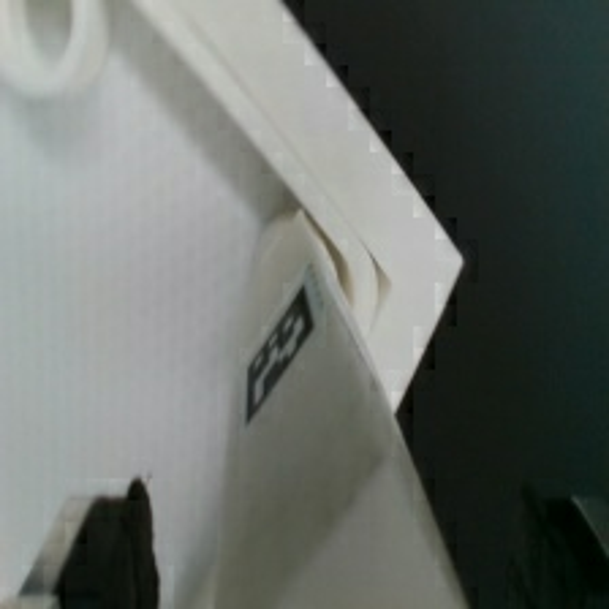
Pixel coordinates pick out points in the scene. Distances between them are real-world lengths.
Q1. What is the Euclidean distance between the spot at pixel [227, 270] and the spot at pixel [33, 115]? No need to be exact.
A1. roughly 8 cm

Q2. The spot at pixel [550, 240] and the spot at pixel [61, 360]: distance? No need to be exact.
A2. roughly 21 cm

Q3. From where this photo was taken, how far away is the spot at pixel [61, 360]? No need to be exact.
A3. roughly 18 cm

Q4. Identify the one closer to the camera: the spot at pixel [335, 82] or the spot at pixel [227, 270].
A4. the spot at pixel [335, 82]

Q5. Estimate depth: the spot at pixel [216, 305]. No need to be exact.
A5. roughly 18 cm

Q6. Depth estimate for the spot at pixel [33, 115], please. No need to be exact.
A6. roughly 16 cm

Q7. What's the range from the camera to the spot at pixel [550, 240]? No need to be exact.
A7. roughly 20 cm

